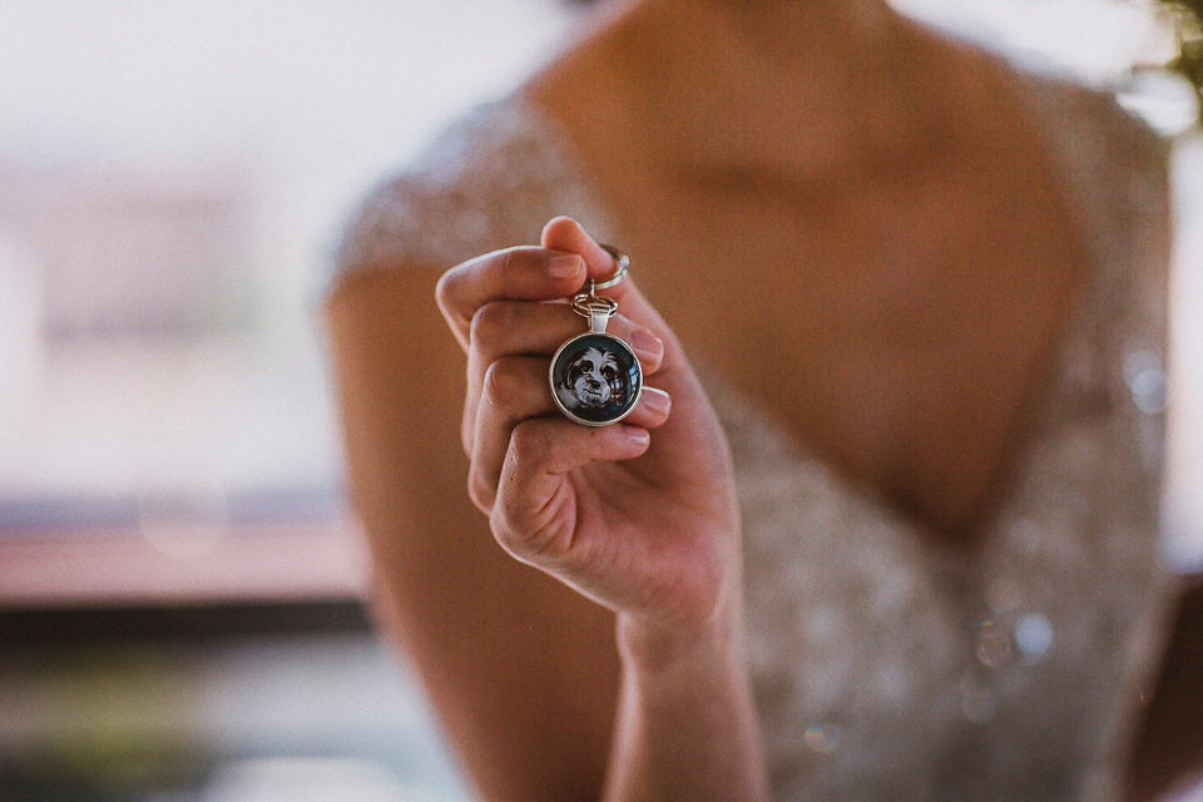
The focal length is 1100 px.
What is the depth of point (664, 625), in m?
0.39
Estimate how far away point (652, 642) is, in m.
0.40
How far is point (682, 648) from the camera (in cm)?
40.8
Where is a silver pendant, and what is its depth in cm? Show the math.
Location: (597, 362)
Opposite edges: (592, 425), (604, 246)
Apparent span = √((604 − 592)² + (425 − 246)²) = 179 px
Actual span ≈ 5.3 cm
Depth = focal length × actual span ÷ apparent span = 1100 × 5.3 ÷ 179 = 32.6 cm
